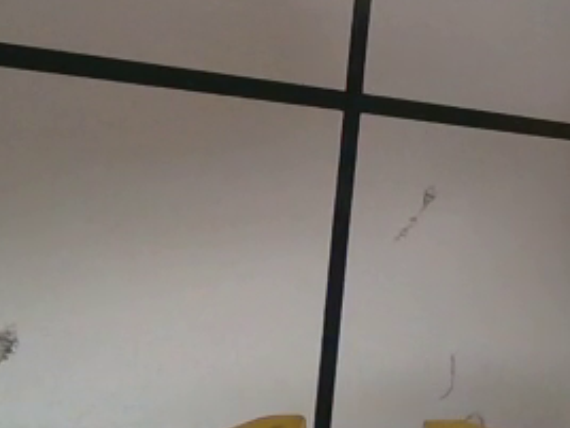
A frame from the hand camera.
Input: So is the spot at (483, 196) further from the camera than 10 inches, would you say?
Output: no
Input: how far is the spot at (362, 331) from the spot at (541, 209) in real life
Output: 2.1 inches
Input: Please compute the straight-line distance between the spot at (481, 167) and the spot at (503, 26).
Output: 1.3 inches
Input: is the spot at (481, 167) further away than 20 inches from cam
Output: no
